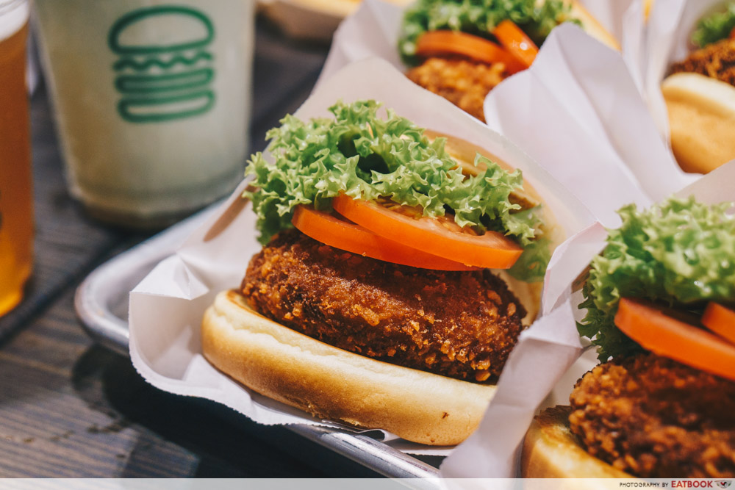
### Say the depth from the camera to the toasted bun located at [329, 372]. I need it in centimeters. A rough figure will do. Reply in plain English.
Relative to the camera, the toasted bun located at [329, 372] sits at a depth of 30 centimeters.

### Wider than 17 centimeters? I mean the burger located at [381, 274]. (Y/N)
N

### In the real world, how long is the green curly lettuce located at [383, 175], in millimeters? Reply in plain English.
The longest side of the green curly lettuce located at [383, 175] is approximately 101 millimeters.

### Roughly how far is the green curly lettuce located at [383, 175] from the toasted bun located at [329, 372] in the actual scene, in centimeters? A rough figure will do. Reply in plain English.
Between the green curly lettuce located at [383, 175] and the toasted bun located at [329, 372], the distance is 7 centimeters.

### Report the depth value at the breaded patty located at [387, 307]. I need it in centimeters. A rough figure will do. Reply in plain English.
The camera is separated from the breaded patty located at [387, 307] by 30 centimeters.

